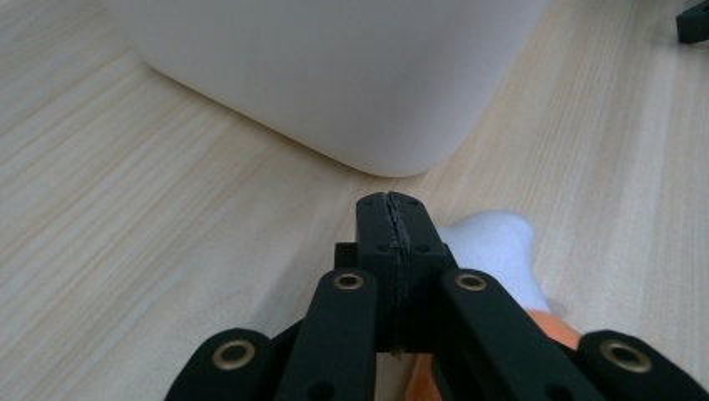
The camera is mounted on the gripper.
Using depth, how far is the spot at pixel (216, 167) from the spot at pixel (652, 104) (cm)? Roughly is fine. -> 22 cm
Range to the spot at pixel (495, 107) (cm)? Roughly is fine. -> 18 cm
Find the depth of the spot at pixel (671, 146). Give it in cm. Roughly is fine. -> 18 cm
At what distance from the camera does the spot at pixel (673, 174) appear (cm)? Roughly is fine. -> 17 cm
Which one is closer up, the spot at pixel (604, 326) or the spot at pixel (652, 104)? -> the spot at pixel (604, 326)
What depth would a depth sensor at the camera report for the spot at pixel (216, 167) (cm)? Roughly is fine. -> 16 cm
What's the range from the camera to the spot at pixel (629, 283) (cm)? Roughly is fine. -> 14 cm
